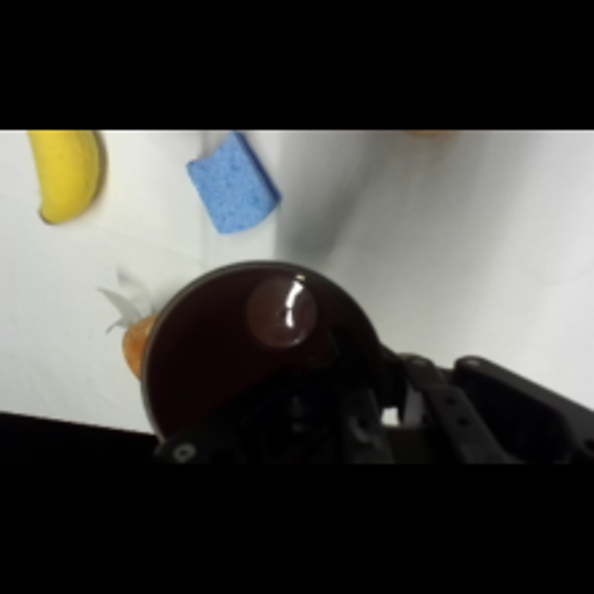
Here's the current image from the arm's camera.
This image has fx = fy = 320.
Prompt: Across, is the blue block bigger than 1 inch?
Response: Yes.

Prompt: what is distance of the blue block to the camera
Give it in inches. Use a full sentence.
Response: The photo places the blue block at a depth of 11.0 inches.

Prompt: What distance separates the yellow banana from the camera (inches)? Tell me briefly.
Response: The camera depth at the yellow banana is 11.3 inches.

